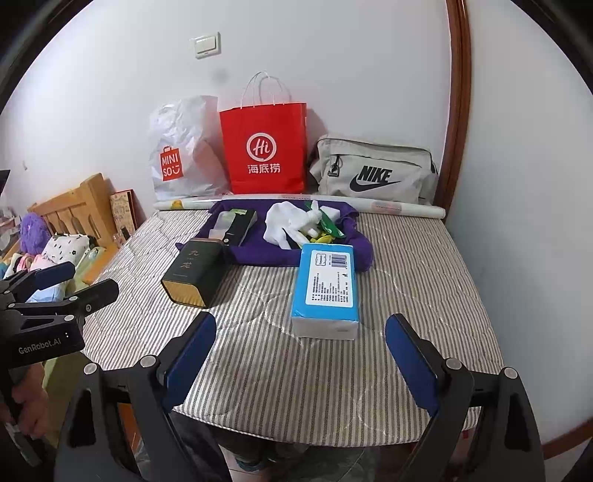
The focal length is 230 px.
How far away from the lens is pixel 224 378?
27.1 centimetres

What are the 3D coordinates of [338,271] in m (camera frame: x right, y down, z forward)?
(0.057, 0.029, 0.346)

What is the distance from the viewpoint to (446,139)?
0.60 meters

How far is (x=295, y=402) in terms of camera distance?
24.8 cm

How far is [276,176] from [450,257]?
511 mm

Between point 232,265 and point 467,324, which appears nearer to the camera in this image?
point 467,324

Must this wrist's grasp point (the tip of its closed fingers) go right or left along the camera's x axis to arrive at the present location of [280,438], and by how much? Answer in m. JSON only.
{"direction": "left", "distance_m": 0.027}

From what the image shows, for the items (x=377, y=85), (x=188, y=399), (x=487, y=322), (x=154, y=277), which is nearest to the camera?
(x=188, y=399)

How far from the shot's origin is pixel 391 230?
1.760ft

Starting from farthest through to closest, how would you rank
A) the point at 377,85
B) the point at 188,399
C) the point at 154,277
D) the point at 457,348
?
the point at 377,85 → the point at 154,277 → the point at 457,348 → the point at 188,399

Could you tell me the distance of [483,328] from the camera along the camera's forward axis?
303mm

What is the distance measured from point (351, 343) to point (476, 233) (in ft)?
1.77

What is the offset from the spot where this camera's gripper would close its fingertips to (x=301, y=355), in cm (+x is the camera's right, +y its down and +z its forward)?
(-0.1, 11.0, 17.2)

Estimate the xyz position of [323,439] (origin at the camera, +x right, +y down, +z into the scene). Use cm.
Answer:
(2.7, 22.8, 20.8)

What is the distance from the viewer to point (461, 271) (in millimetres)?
417

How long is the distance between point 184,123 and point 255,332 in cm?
58.4

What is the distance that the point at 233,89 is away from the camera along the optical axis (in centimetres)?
56.2

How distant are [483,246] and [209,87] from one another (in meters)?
0.97

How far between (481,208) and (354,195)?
0.39 metres

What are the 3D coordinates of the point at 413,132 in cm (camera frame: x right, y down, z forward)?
(36.6, -39.2, 61.0)

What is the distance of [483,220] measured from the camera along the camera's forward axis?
50.0cm

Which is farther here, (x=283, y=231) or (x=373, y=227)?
(x=373, y=227)

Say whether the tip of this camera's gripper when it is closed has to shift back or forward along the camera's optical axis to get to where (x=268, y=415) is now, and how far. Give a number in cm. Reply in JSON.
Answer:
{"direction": "forward", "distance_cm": 10.4}

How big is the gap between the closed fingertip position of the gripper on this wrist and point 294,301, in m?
0.18

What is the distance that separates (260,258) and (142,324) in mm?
264

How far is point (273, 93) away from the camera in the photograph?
1.875 feet
